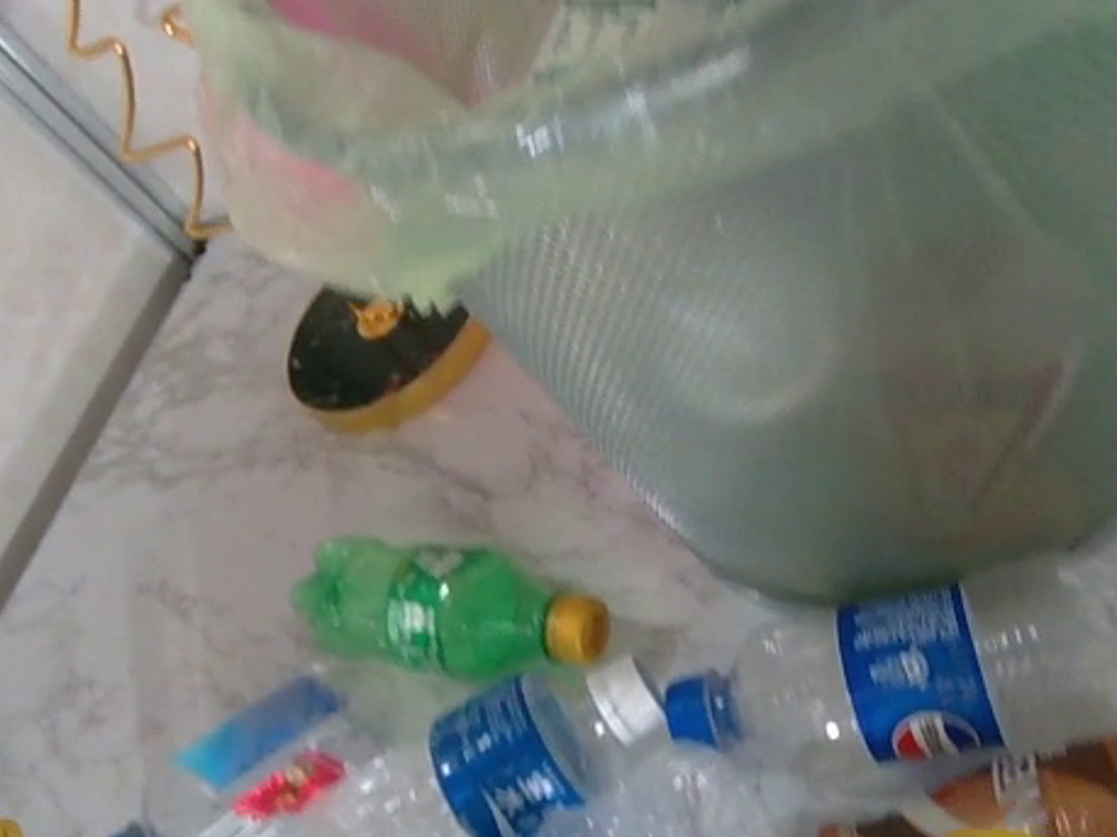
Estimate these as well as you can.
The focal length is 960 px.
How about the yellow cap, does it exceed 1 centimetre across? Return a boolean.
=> True
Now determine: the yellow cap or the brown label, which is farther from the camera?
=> yellow cap
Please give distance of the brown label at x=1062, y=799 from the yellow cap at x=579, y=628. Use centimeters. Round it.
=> 18
